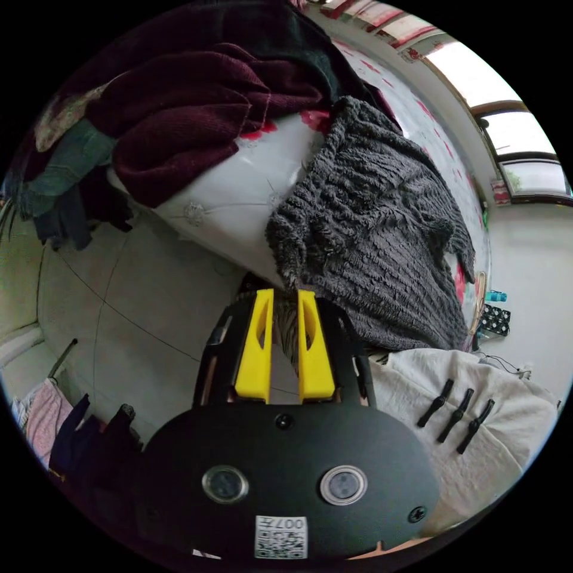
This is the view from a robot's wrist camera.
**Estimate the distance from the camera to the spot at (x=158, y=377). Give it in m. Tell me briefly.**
Around 0.868 m.

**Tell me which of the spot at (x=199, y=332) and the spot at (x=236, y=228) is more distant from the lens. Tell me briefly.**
The spot at (x=199, y=332) is more distant.

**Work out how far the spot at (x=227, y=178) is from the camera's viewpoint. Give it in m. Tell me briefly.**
The spot at (x=227, y=178) sits about 0.197 m away.

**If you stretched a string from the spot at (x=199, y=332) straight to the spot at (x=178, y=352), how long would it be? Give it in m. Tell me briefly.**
It comes to 0.211 m.

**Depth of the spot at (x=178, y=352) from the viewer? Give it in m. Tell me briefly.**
Roughly 0.924 m.

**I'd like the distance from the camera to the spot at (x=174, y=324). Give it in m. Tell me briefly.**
Its depth is about 0.911 m.

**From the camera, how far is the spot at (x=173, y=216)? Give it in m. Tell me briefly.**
It's roughly 0.202 m from the lens.

